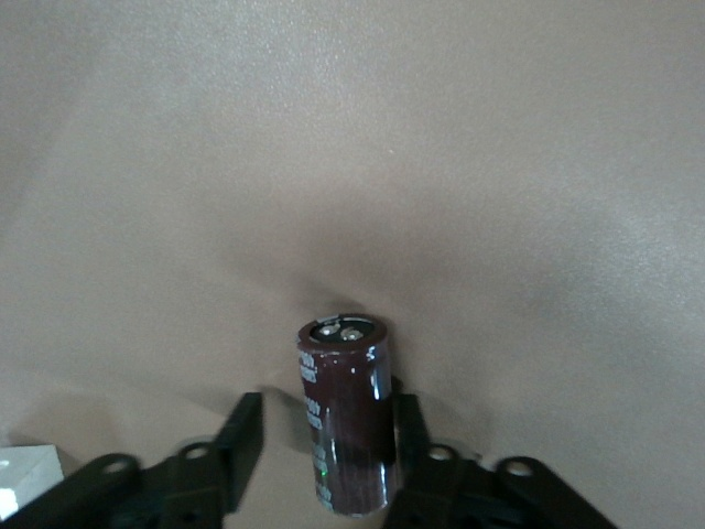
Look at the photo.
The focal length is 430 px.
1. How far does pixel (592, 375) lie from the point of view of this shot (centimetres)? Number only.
15.5
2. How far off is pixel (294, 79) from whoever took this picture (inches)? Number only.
5.2
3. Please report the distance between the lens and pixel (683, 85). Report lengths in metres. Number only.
0.129
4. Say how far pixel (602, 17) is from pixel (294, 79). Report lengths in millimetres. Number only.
94
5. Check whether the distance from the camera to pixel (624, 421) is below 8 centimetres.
no
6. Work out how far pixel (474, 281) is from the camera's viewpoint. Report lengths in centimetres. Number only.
14.7
